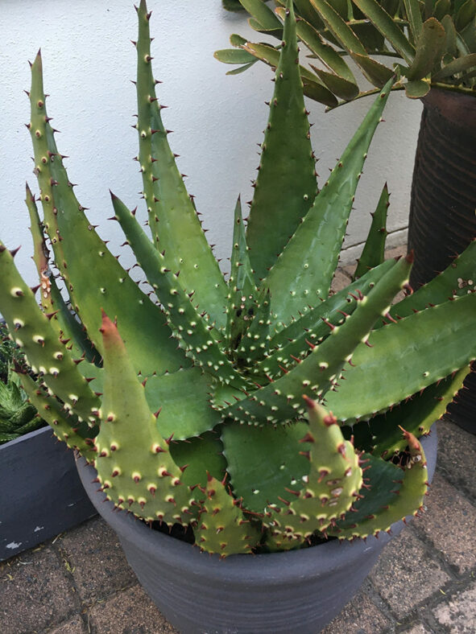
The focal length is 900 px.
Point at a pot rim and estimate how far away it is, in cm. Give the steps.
Pixel: (241, 563)
Edges: (117, 534), (395, 534)
Span in pixels = 395 - 117 = 278 px
Actual span ≈ 29.3 cm
Depth = focal length * actual span / span in pixels = 900 * 29.3 / 278 = 94.9 cm
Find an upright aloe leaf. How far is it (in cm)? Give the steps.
Pixel: (91, 252)
Edges: (33, 63), (151, 372)
Span in pixels = sqrt((151 - 33)^2 + (372 - 63)^2) = 331 px
Actual span ≈ 37.1 cm
Depth = focal length * actual span / span in pixels = 900 * 37.1 / 331 = 100.9 cm
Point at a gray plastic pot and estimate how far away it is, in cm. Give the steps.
Pixel: (243, 578)
Edges: (132, 568), (362, 582)
Span in pixels = sqrt((362 - 132)^2 + (582 - 568)^2) = 230 px
Actual span ≈ 25.3 cm
Depth = focal length * actual span / span in pixels = 900 * 25.3 / 230 = 99.0 cm
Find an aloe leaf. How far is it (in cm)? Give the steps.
Pixel: (171, 192)
Edges: (142, 2), (219, 327)
Span in pixels = sqrt((219 - 142)^2 + (327 - 2)^2) = 334 px
Actual span ≈ 39.5 cm
Depth = focal length * actual span / span in pixels = 900 * 39.5 / 334 = 106.4 cm
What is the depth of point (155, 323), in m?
1.049
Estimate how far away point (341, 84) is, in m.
1.090
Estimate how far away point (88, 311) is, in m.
1.005
